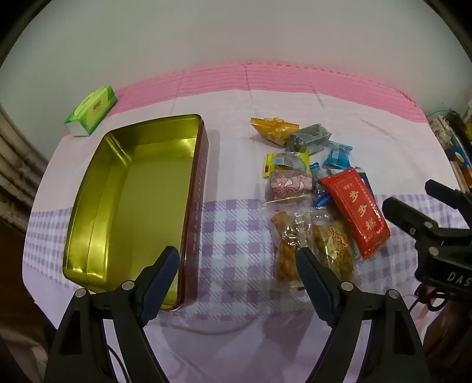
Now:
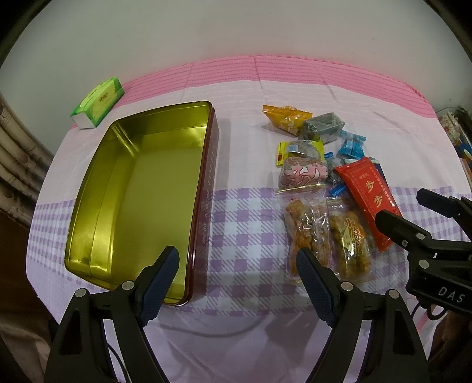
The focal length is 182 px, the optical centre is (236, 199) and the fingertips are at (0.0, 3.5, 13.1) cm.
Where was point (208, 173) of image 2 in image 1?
[197, 185]
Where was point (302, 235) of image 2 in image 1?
[286, 244]
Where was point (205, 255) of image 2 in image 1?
[195, 263]
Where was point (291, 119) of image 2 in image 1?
[279, 131]
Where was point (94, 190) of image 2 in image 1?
[89, 199]
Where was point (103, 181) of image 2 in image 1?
[97, 190]
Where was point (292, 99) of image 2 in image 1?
[281, 108]
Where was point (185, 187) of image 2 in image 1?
[176, 197]
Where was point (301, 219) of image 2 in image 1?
[286, 230]
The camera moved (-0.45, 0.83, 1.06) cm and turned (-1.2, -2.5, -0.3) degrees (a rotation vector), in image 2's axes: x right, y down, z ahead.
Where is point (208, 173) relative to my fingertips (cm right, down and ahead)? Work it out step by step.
In image 1: (197, 185)
Lens distortion: small
Without the rotation = (197, 185) rotated by (1.2, 2.5, 0.3) degrees = (205, 181)
Shift in y = 181 − 173 = 8 px, too small to triangulate
Depth ≈ 18.6 cm
Right of the camera ≈ -3.0 cm
Down from the camera ≈ -2.8 cm
Offset = (right, down, depth) − fingertips = (-3.0, -2.8, 18.6) − (0.0, 3.5, 13.1) = (-3.0, -6.3, 5.5) cm
Would the fingertips close on that exact spot? no
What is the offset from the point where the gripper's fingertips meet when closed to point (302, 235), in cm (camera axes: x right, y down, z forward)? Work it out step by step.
In image 1: (286, 244)
Lens distortion: small
Without the rotation = (286, 244) rotated by (1.2, 2.5, 0.3) degrees = (294, 241)
Shift in x = 294 − 302 = -8 px, too small to triangulate
Depth ≈ 17.4 cm
Right of the camera ≈ 6.7 cm
Down from the camera ≈ 3.6 cm
Offset = (right, down, depth) − fingertips = (6.7, 3.6, 17.4) − (0.0, 3.5, 13.1) = (6.7, 0.1, 4.3) cm
Would the fingertips close on that exact spot? no
